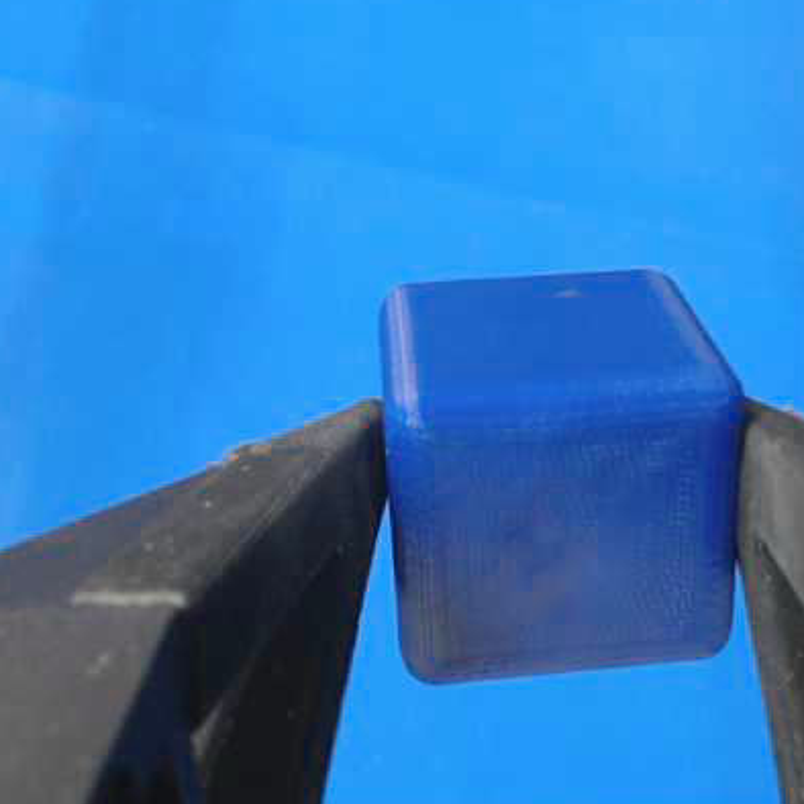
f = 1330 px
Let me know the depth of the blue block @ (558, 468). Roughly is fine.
14 centimetres.

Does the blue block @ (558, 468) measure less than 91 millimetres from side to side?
Yes.

